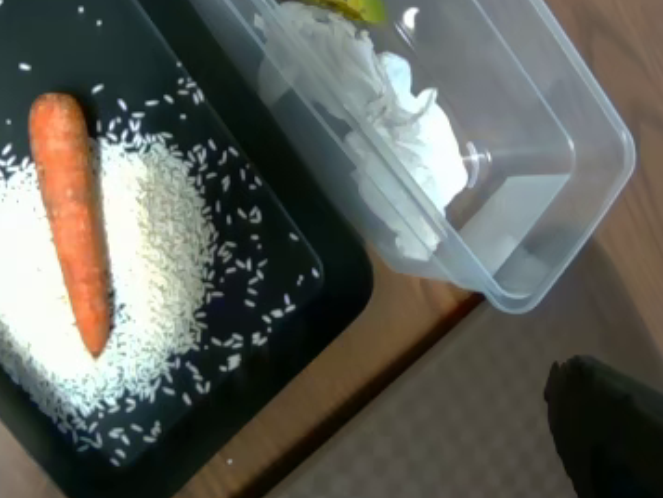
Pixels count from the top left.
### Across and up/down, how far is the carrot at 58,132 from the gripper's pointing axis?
left 0.095 m, then down 0.035 m

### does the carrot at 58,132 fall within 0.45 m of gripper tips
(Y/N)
Y

